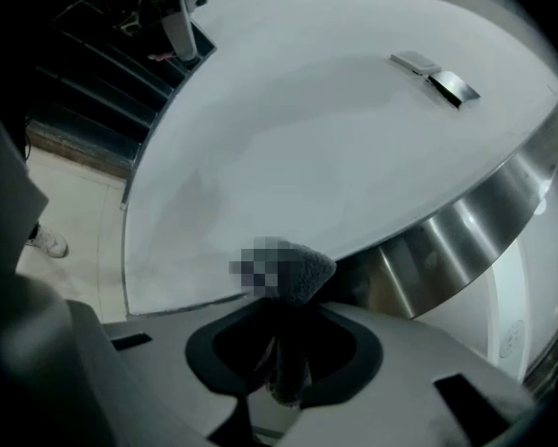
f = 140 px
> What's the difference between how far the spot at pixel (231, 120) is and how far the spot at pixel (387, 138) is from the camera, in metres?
0.148
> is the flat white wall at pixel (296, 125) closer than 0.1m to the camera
Nope.
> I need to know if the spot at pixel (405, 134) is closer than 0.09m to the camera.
Nope.
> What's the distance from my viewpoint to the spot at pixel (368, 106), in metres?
0.165
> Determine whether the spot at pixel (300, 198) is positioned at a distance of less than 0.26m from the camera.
Yep.
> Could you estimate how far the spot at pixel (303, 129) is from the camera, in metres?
0.206
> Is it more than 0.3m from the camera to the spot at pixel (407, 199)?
Nope.
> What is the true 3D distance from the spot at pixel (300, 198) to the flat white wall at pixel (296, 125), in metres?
0.135
